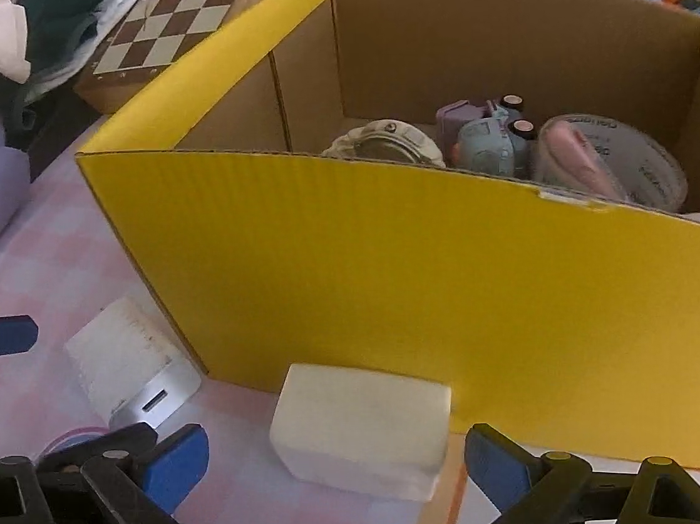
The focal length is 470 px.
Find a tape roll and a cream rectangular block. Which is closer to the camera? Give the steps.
Tape roll: at (618, 162), depth ≈ 20.4 cm
Cream rectangular block: at (362, 428), depth ≈ 13.7 cm
Depths: 13.7 < 20.4
Closer: cream rectangular block
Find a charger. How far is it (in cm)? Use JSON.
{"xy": [130, 362], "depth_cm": 17.6}
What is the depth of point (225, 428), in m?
0.184
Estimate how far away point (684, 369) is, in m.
0.097
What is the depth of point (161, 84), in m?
0.124
